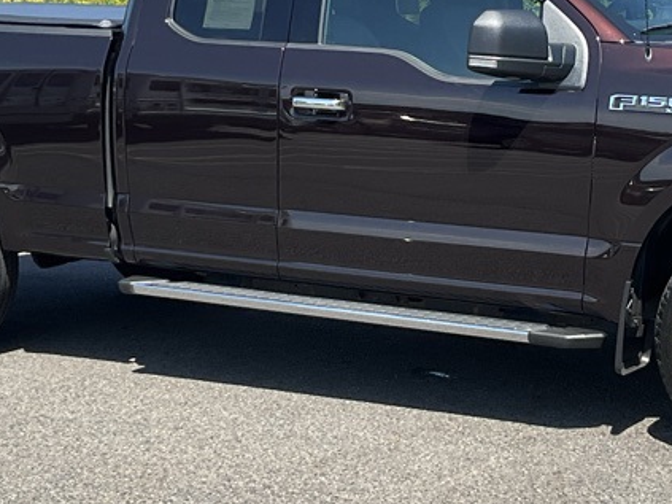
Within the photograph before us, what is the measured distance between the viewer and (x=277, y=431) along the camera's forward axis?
18.0 feet

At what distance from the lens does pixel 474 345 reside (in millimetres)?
6822

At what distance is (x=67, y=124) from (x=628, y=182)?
8.07 ft

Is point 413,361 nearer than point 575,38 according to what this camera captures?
No

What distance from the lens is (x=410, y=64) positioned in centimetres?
552

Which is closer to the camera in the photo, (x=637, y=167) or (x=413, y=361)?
(x=637, y=167)

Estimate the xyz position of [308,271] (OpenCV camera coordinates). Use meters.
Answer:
(-0.10, 0.07, 5.84)

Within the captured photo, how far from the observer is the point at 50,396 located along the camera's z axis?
608 cm

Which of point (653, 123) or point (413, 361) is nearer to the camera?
point (653, 123)

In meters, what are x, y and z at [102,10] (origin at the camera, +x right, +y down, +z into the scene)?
(-1.14, -1.18, 7.18)

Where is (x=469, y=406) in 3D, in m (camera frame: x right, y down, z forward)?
(0.53, 0.61, 5.80)

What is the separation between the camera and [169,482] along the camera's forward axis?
4.95 m

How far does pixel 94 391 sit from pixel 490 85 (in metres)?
2.10

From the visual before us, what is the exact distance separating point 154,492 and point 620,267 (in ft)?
5.82

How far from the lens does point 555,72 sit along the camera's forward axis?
5.12 metres

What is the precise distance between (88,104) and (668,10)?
2421 mm

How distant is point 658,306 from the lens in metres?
5.29

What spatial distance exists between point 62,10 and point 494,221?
297 cm

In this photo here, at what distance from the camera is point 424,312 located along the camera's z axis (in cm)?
557

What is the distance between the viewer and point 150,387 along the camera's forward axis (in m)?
6.19

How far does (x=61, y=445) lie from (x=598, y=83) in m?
2.32
